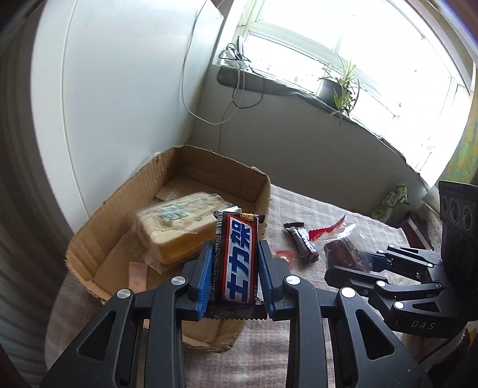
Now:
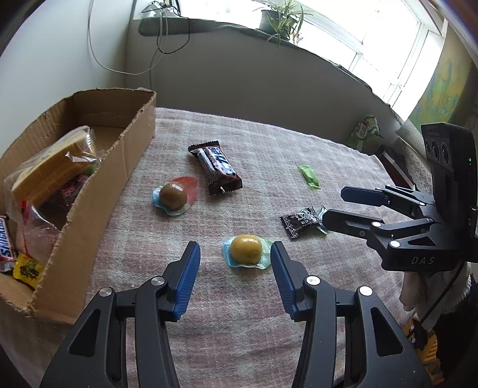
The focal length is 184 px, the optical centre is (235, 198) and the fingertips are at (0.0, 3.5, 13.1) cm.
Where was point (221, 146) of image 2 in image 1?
[304, 226]
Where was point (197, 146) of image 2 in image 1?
[290, 224]
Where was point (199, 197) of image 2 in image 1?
[294, 265]
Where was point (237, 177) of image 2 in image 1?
[317, 254]
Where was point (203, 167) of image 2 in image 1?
[296, 244]
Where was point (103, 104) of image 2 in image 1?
[210, 165]
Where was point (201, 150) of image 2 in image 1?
[295, 230]
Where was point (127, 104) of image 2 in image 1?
[238, 176]
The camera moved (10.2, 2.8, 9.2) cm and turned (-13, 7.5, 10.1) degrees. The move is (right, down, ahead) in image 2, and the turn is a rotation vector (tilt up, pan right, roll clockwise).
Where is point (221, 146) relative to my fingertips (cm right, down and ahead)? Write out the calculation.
Match in image 1: (304, 226)
Lens distortion: too large to triangulate
Depth ≈ 25.1 cm
Right of the camera ≈ -1.9 cm
Down from the camera ≈ -7.4 cm
Offset = (right, down, depth) − fingertips = (-1.9, -7.4, 25.1) − (0.0, 3.5, 13.1) = (-1.9, -10.9, 12.0) cm
Would the fingertips close on that exact spot? no
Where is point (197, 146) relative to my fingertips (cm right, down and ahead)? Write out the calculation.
Match in image 1: (290, 224)
Lens distortion: small
Without the rotation = (290, 224) rotated by (13, -7.5, -10.1) degrees = (265, 174)
Disparity in x = 265 − 197 = 68 px
Pixels from centre = 265 − 235 = 30 px
Depth = (focal length × move right − pixels from centre × move ahead) ÷ disparity = (184 × 10.2 − 30 × 9.2) ÷ 68 = (1876.8 − 276) ÷ 68 = 1600.8 ÷ 68 = 23.5 cm
Right of the camera ≈ -5.0 cm
Down from the camera ≈ -7.0 cm
Offset = (right, down, depth) − fingertips = (-5.0, -7.0, 23.5) − (0.0, 3.5, 13.1) = (-5.0, -10.5, 10.4) cm
Would the fingertips close on that exact spot? no
